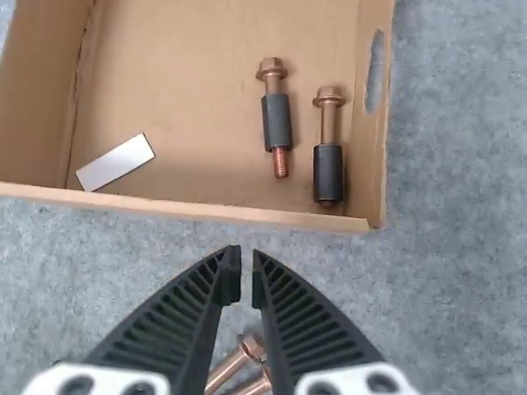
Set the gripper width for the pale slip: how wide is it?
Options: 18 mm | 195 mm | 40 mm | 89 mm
18 mm
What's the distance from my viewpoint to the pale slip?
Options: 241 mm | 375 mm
241 mm
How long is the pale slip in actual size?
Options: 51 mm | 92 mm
51 mm
